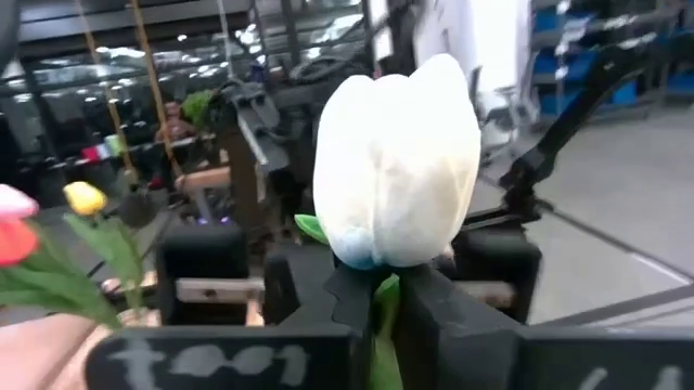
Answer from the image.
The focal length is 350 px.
the spot at pixel (552,69) camera range (m)	4.0
the spot at pixel (524,90) distance to camera (m)	3.8
measured depth of the spot at pixel (333,112) (m)	0.1
deeper of the bloom at (398,163) and the spot at pixel (555,270)	spot at pixel (555,270)
the spot at pixel (537,165) z-depth (m)	0.7
nearer to lens (the spot at pixel (166,245) / the spot at pixel (638,315))	spot at pixel (166,245)
the bloom at (398,163) → the spot at pixel (552,69) length (m)	4.8
